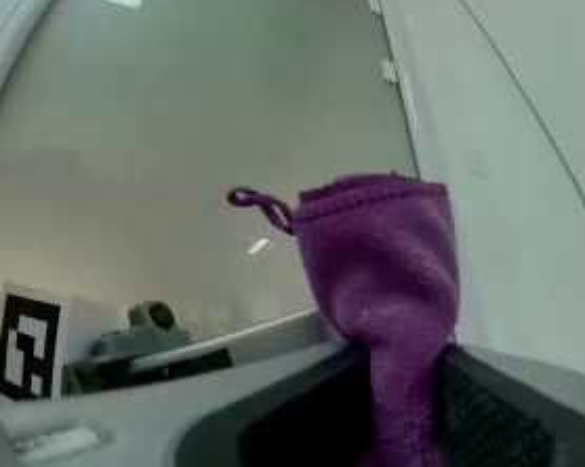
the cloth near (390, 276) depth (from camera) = 10 cm
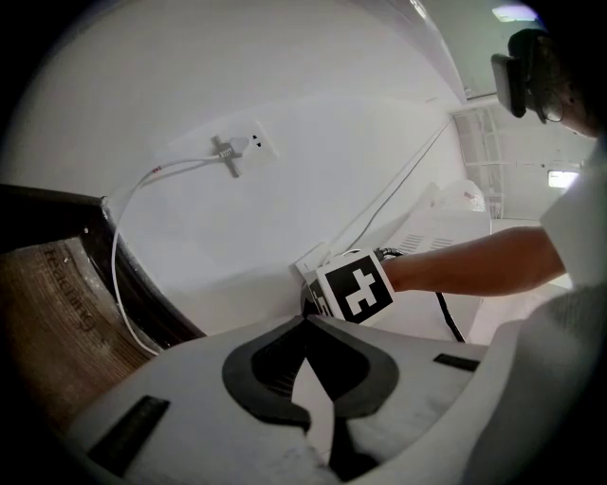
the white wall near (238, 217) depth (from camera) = 24 cm
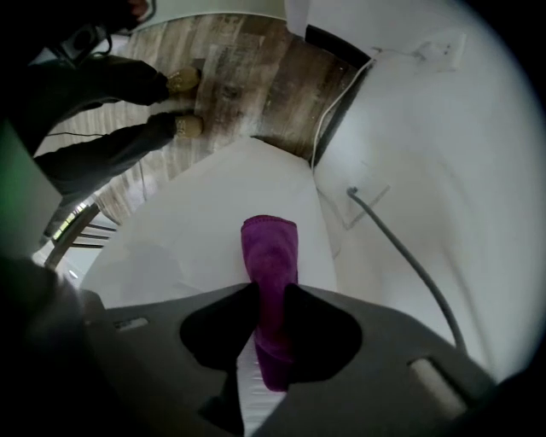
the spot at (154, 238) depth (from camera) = 11 cm
